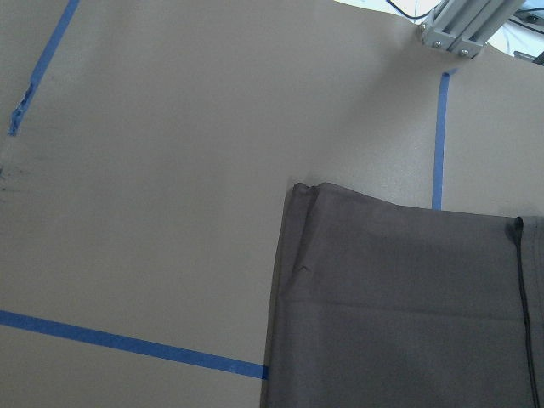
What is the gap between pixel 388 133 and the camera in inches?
16.18

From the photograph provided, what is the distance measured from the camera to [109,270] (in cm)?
32.1

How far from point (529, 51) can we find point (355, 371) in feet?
1.944

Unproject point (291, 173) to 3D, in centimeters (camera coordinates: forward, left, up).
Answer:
(37.8, -1.8, 3.1)

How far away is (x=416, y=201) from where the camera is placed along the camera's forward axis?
0.391m

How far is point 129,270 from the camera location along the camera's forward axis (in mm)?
324

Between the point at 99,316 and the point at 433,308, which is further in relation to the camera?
the point at 433,308

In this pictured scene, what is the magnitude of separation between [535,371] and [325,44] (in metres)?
0.380

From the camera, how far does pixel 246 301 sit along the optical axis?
1.090 feet

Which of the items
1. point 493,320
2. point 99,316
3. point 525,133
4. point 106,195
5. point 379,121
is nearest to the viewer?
point 99,316

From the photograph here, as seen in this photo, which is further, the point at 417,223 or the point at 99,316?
the point at 417,223

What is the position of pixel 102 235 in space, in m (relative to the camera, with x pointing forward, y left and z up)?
(0.329, 0.141, -0.025)

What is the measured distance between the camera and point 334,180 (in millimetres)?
383

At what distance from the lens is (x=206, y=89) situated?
1.280 feet

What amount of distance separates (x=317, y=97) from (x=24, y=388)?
0.356m

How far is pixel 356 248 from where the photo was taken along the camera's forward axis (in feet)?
1.187

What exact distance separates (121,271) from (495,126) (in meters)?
0.413

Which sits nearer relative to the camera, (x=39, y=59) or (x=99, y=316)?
(x=99, y=316)

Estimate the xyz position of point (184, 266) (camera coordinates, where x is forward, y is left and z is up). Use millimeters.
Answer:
(332, 74, -51)

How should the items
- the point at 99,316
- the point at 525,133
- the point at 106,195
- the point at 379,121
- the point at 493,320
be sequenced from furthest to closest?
the point at 525,133, the point at 379,121, the point at 493,320, the point at 106,195, the point at 99,316

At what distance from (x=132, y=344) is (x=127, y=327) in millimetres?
14

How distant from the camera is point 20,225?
320 mm

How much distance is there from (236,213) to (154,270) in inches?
3.36
